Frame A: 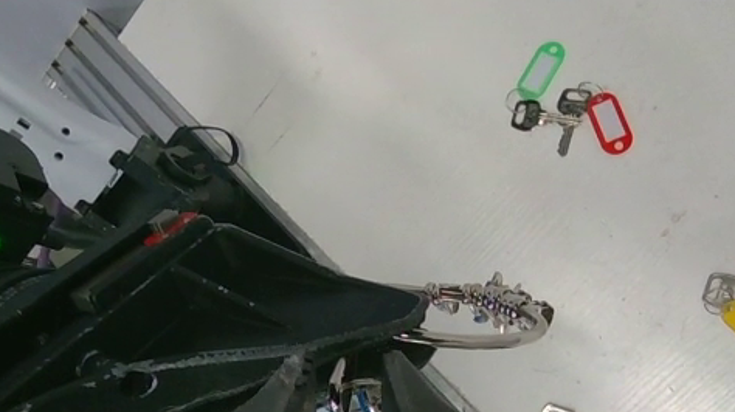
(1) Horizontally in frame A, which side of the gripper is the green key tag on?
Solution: right
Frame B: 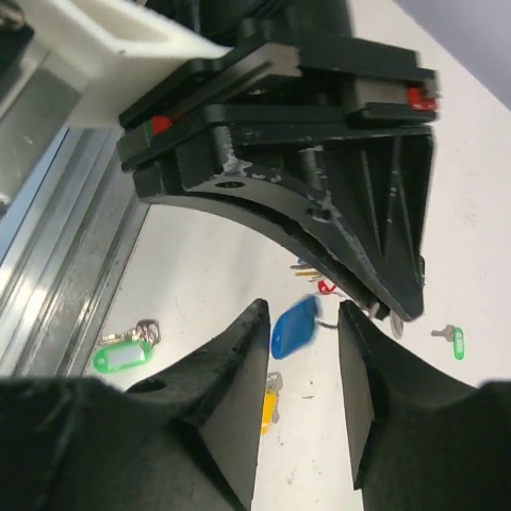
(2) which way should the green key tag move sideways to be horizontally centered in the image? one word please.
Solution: right
